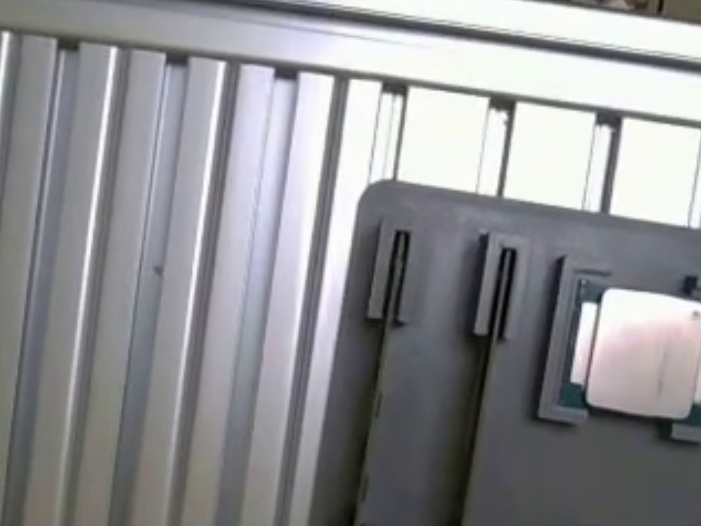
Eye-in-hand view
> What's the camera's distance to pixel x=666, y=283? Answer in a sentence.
The camera is 31.2 cm from pixel x=666, y=283.
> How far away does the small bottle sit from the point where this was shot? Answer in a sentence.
I can't spot any small bottle.
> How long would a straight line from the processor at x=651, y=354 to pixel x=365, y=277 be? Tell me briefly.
Around 10.4 cm, point to point.
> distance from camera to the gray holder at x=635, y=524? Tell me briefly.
About 30.7 cm.
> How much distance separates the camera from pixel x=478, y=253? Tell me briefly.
About 31.4 cm from the camera.
